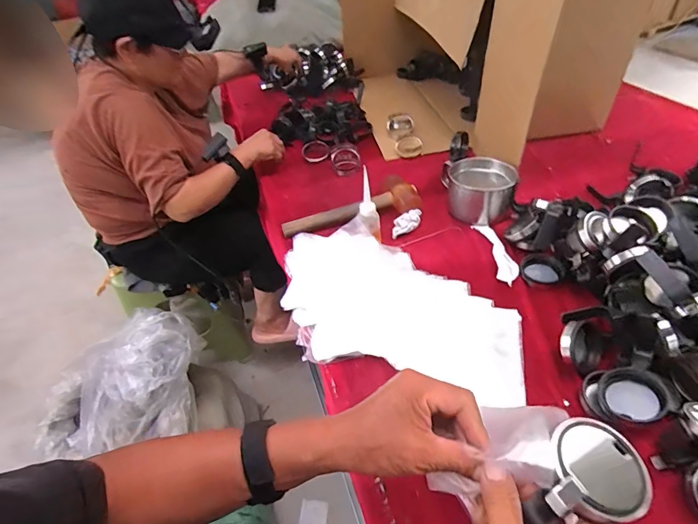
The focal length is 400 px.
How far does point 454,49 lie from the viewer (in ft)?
5.131

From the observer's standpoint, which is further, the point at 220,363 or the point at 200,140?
the point at 220,363

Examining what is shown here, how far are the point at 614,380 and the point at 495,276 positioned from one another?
0.795ft

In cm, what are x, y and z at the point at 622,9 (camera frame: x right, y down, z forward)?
(64.5, -59.5, 93.7)

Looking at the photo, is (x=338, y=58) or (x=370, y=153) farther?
(x=338, y=58)

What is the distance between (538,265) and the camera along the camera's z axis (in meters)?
0.739

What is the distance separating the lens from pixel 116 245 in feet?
3.519

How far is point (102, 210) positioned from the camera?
0.996m

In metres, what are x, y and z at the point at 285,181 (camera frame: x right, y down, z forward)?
(-0.170, -0.215, 1.069)

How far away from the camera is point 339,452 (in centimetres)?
33.3

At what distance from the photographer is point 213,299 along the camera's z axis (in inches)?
48.61

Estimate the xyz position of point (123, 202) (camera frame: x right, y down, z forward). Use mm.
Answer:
(-560, -148, 986)

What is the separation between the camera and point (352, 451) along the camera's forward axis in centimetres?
33.0

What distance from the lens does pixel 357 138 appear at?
3.795 ft

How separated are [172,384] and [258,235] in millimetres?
492

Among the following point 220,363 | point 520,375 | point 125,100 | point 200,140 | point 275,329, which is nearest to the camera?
point 520,375

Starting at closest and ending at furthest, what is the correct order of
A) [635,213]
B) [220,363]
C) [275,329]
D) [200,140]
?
1. [635,213]
2. [200,140]
3. [275,329]
4. [220,363]

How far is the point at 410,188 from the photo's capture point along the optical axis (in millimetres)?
858

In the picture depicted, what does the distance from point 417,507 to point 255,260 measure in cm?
85.2

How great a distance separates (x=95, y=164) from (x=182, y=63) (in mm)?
498

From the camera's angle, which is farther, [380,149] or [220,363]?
[220,363]

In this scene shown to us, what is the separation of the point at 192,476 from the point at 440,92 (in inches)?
55.10

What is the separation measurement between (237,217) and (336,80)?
730 millimetres
